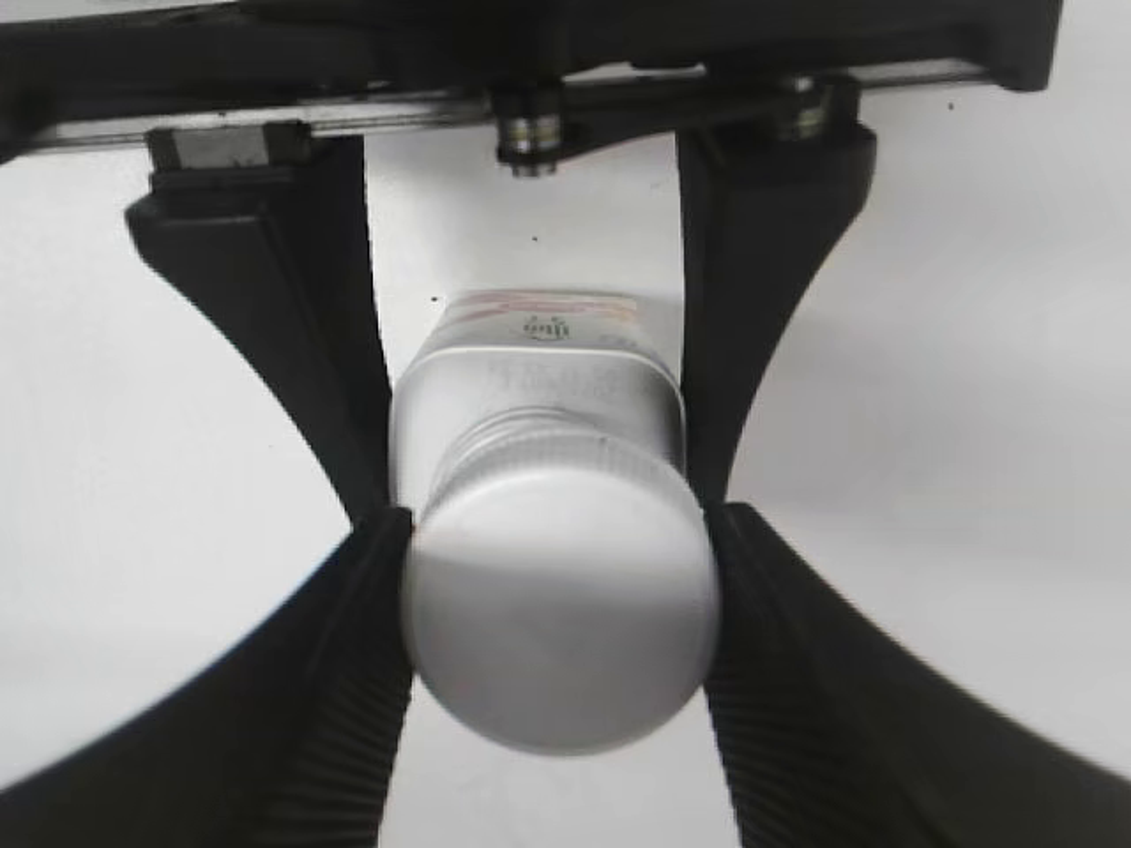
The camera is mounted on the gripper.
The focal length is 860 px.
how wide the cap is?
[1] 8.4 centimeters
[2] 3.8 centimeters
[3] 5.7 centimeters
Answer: 2
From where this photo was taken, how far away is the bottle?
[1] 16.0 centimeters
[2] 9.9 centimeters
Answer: 1
